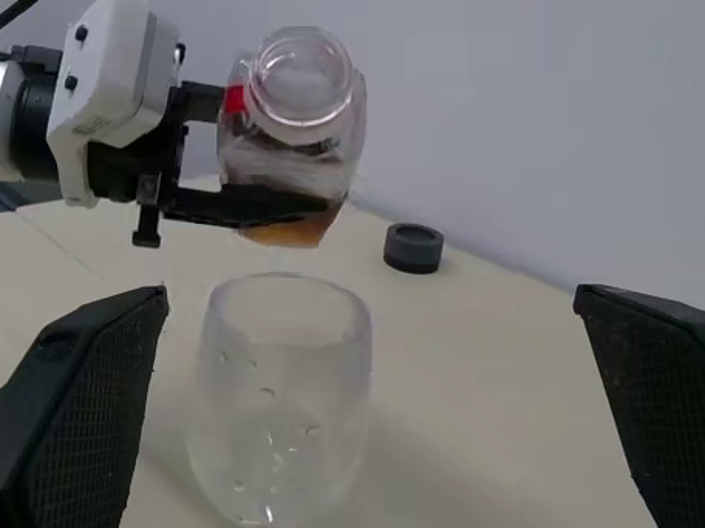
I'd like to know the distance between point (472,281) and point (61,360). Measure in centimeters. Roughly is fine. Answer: 59 centimetres
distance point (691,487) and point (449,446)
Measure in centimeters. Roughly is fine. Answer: 33 centimetres
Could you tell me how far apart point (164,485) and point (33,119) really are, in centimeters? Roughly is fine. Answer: 19 centimetres
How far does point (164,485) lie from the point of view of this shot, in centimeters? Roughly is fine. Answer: 32 centimetres
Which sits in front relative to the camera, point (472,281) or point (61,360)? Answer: point (61,360)
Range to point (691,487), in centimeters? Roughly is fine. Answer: 8 centimetres
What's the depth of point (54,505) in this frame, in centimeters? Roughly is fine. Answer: 6 centimetres
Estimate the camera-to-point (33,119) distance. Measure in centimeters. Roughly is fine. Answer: 24 centimetres
